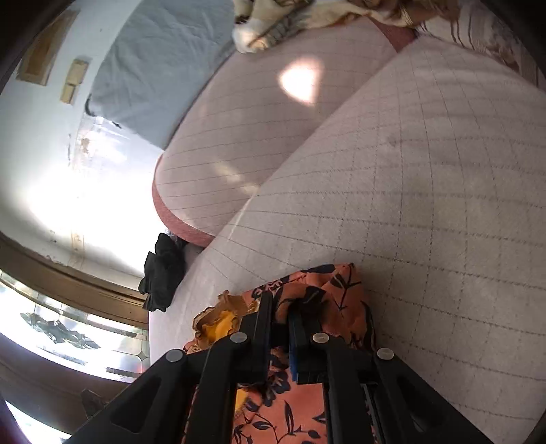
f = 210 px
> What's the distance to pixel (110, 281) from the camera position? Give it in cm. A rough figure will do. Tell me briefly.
Pixel (110, 281) appears at a camera distance of 102 centimetres.
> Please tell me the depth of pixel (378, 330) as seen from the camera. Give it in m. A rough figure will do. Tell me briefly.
From the lens, pixel (378, 330) is about 0.17 metres away.
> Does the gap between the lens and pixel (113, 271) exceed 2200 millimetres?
No
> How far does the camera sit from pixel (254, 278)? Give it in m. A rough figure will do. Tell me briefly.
In camera coordinates, pixel (254, 278) has a depth of 0.33 metres.
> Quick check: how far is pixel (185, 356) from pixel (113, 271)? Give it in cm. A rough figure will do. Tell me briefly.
From pixel (185, 356) to pixel (113, 271) it is 144 centimetres.
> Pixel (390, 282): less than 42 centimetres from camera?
Yes
